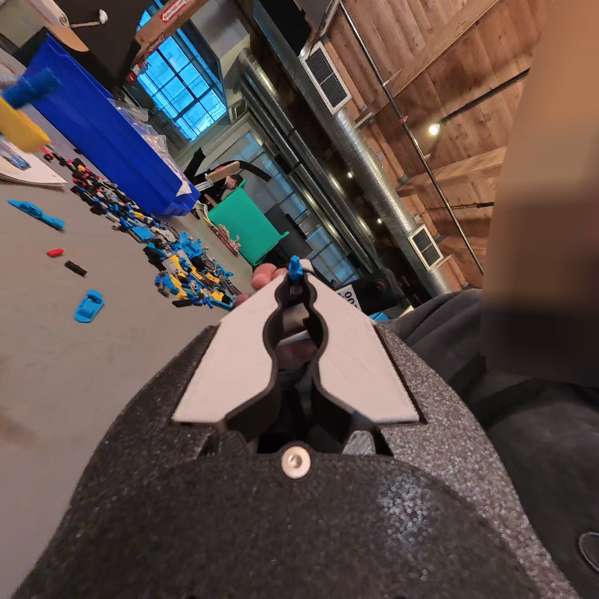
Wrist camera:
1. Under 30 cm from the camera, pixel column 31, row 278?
yep
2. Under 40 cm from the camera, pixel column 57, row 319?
yep
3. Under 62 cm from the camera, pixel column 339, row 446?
yep
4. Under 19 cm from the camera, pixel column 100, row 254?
nope
